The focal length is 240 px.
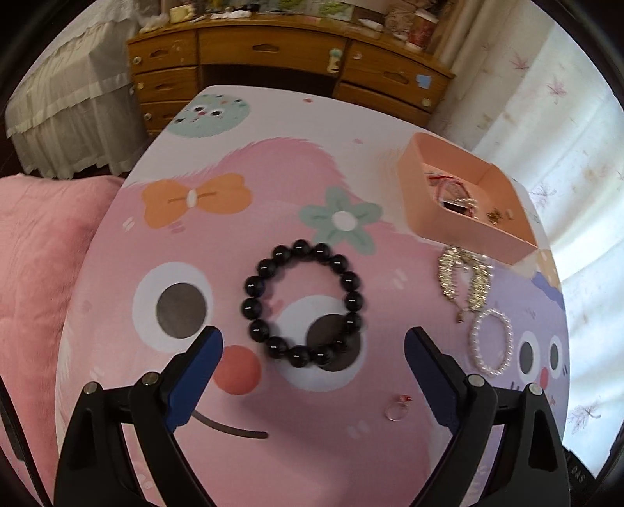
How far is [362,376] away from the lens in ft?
0.509

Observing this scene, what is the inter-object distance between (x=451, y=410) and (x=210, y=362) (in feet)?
0.322

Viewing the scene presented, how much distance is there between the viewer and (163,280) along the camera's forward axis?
15.9cm

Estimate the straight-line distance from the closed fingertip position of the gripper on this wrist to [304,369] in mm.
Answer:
42

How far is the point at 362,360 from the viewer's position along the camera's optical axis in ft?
0.525

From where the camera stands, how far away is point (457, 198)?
0.711 ft

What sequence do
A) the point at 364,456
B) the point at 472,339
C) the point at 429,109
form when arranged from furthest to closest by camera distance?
the point at 429,109, the point at 472,339, the point at 364,456

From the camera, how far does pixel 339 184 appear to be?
0.745 ft

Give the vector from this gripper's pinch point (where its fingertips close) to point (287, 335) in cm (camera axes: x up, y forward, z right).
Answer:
(-1.4, 2.9, -1.6)

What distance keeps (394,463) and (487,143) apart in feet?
1.986

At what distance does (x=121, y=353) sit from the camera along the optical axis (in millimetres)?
129

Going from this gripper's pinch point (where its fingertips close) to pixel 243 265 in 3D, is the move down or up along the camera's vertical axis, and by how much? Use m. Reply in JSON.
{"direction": "up", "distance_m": 0.034}

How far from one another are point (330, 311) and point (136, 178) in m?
0.236

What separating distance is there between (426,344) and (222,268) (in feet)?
0.475

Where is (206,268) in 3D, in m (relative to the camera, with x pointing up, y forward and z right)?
(-0.003, 0.169, -0.079)

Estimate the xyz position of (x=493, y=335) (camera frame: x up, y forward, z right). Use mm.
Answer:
(-73, 186, 188)

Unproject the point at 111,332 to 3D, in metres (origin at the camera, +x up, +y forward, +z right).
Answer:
(-0.053, 0.132, -0.155)

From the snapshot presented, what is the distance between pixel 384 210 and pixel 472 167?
17.6cm

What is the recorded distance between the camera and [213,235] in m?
0.181

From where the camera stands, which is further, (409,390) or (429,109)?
(429,109)

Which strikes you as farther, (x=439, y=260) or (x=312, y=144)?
(x=312, y=144)

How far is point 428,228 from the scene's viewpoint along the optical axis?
0.205 meters

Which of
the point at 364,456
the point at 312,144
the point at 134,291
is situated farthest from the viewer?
the point at 312,144

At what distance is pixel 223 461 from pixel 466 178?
1.364 ft

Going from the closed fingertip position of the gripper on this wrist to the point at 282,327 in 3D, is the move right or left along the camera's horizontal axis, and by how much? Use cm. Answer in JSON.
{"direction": "left", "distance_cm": 1.9}

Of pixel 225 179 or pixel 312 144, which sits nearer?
pixel 225 179

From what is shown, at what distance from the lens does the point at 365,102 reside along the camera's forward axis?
65.5cm
